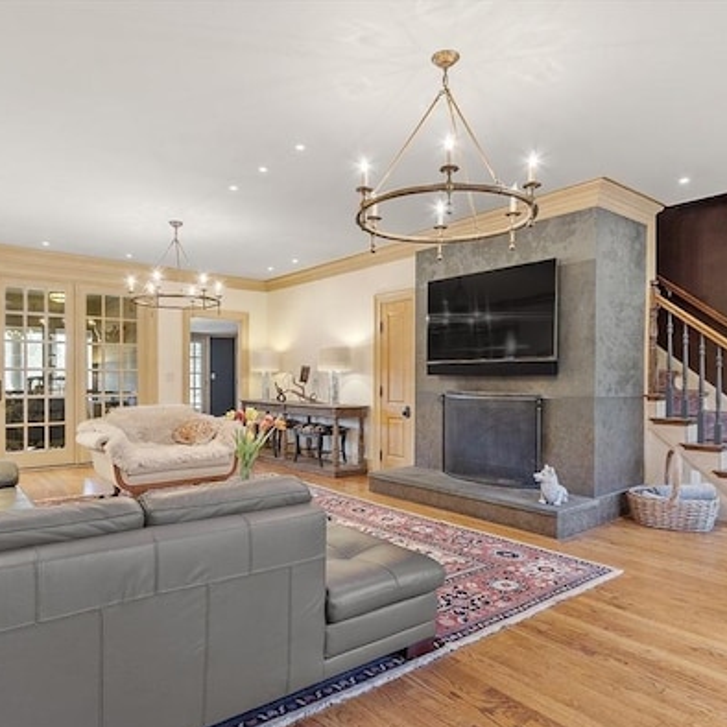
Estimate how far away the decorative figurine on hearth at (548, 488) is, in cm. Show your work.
Endpoints: (540, 470), (560, 506)
Physical size ≈ 31.5 cm
Size in the image = √((560 − 540)² + (506 − 470)²) = 41 px
Focal length ≈ 560 px
Distance from the camera = focal length × physical size ÷ size in the image = 560 × 31.5 ÷ 41 = 430.2 cm
